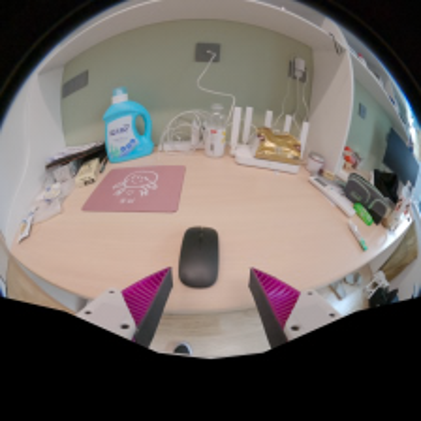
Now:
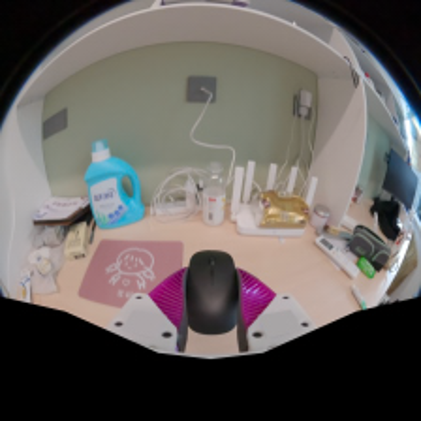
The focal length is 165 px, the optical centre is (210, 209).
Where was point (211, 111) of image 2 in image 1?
[215, 68]
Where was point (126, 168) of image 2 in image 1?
[141, 108]
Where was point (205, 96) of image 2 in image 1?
[210, 56]
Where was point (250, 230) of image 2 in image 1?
[247, 160]
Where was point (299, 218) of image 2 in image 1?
[292, 154]
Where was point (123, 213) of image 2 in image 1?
[134, 146]
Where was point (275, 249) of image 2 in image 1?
[270, 177]
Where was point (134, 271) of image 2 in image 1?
[139, 185]
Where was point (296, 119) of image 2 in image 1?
[291, 80]
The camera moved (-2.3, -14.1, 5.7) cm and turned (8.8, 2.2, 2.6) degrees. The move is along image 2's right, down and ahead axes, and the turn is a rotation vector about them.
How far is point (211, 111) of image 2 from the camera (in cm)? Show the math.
In image 1: (215, 68)
Lens distortion: too large to triangulate
Depth ≈ 44.7 cm
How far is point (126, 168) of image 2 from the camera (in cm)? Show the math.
In image 1: (141, 108)
Lens distortion: too large to triangulate
Depth ≈ 42.0 cm
